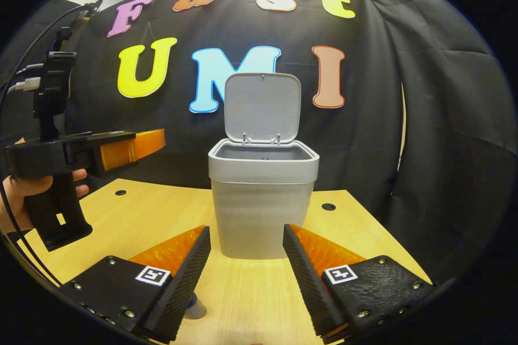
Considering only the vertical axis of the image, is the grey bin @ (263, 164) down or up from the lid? Down
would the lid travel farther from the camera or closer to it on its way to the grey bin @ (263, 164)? Closer
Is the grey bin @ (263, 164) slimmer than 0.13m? No
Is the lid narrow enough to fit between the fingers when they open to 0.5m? Yes
